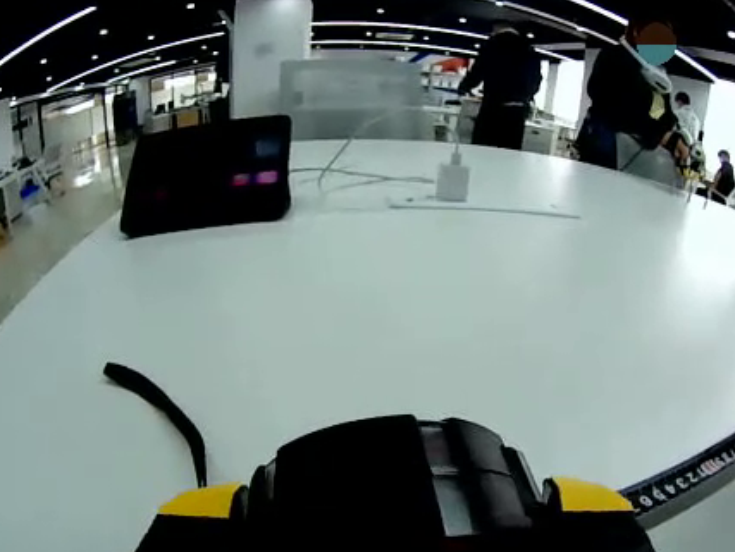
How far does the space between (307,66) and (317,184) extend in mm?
695

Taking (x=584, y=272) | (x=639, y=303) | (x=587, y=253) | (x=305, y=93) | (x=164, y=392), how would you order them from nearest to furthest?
(x=164, y=392) → (x=639, y=303) → (x=584, y=272) → (x=587, y=253) → (x=305, y=93)

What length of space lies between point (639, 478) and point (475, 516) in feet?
0.51

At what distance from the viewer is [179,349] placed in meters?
0.23

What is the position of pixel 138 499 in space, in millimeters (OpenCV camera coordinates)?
(-118, 104, 129)

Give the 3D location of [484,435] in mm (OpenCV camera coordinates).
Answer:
(28, 38, 78)

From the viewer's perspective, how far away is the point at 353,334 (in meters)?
0.25

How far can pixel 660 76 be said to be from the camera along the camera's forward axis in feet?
3.00

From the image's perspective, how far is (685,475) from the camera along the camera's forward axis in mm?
112

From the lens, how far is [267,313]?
26.9 centimetres

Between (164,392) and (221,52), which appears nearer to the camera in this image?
(164,392)

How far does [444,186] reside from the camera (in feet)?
1.64

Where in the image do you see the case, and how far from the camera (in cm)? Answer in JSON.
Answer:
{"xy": [381, 494], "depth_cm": 6.5}

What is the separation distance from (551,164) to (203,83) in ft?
19.08

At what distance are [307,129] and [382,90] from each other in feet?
0.91

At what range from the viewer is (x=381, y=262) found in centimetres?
34.1

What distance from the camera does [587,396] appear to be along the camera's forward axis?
0.19 metres

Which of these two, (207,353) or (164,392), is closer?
(164,392)
